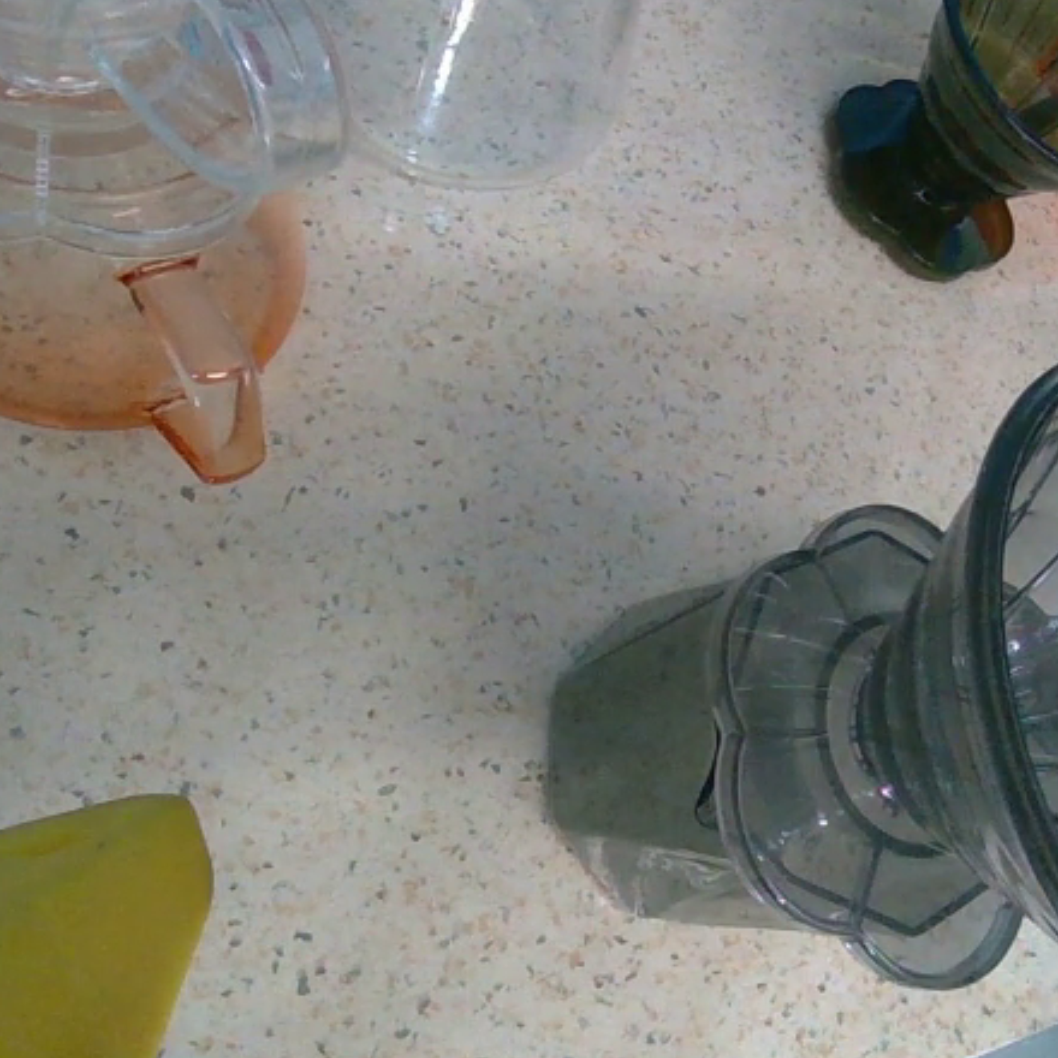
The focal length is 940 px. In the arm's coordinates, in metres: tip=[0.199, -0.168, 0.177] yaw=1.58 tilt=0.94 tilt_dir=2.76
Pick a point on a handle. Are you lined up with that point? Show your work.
Handle: at (210, 421)
Where the gripper would land if lowered straight down: (356, 859)
Gap right in the picture: about -0.050 m
Gap up in the picture: about 0.082 m
Picture right, in the arm's axes = (cos(yaw), sin(yaw)) = (cos(1.58), sin(1.58)) = (-0.009, 1.000)
Picture up, in the arm's axes = (-sin(yaw), cos(yaw)) = (-1.000, -0.009)
Move = gap right * picture right + gap up * picture up = -0.050 * (-0.009, 1.000) + 0.082 * (-1.000, -0.009) = (-0.082, -0.051) m
New position = tip + move = (0.199, -0.168) + (-0.082, -0.051) = (0.117, -0.219) m
Distance to move = sqrt((-0.082)^2 + (-0.051)^2) = 0.097 m
Lined up (within 0.02 m)? 0.097 >= 0.02, so no
